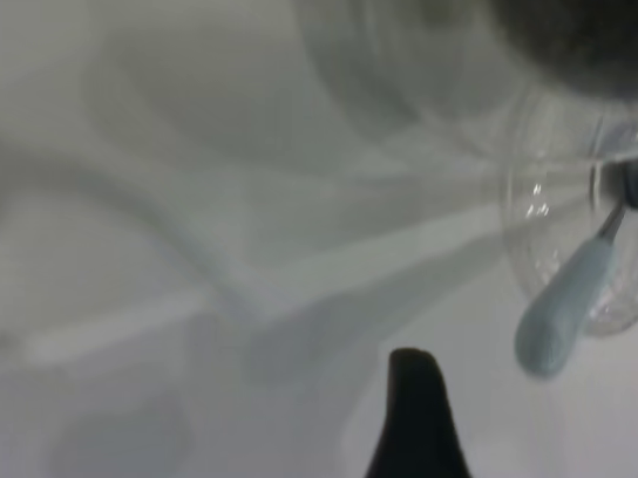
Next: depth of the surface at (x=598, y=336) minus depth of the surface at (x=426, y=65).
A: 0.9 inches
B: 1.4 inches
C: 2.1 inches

C: 2.1 inches

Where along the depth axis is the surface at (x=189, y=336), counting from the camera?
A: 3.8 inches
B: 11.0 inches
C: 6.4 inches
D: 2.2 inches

C: 6.4 inches

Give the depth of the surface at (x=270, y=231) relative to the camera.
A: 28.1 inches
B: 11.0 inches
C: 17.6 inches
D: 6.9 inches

D: 6.9 inches

